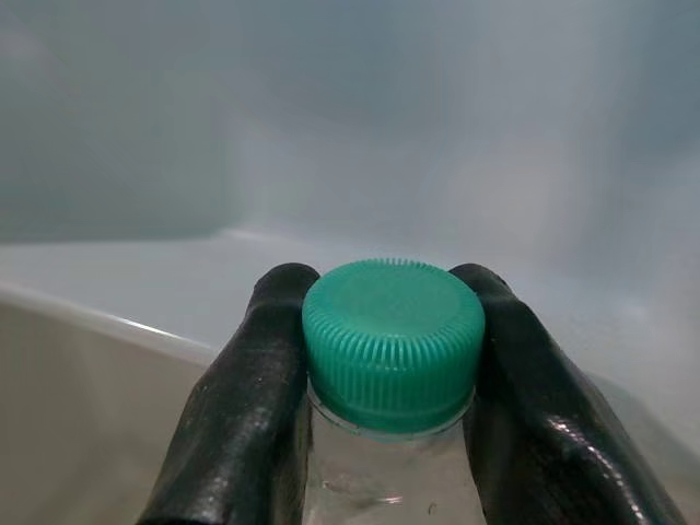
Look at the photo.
From the viewpoint of this photo, the spot at pixel (461, 296) is 7.3 centimeters away.
Along the camera's viewing axis, the spot at pixel (511, 322) is 7.0 centimeters out.
The depth of the spot at pixel (324, 396) is 6.8 centimeters.
